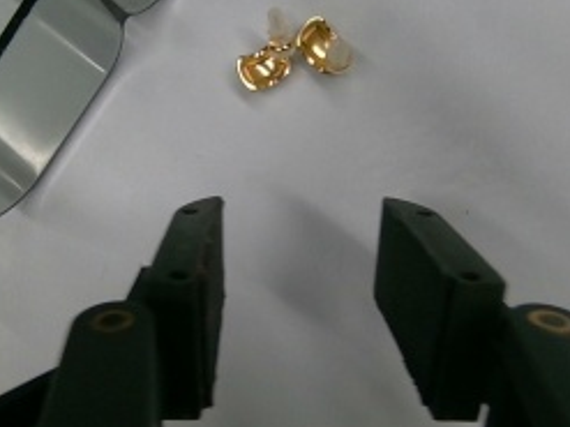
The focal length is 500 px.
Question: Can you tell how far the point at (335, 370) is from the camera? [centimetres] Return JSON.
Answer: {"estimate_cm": 13.0}

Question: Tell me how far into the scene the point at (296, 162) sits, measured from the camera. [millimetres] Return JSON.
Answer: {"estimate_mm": 127}

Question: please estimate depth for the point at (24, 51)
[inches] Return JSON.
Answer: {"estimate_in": 4.9}

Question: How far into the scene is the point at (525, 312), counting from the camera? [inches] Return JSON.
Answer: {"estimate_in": 2.9}

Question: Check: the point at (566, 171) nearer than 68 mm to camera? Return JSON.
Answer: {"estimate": false}

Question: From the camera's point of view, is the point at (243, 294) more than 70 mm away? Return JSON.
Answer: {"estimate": true}

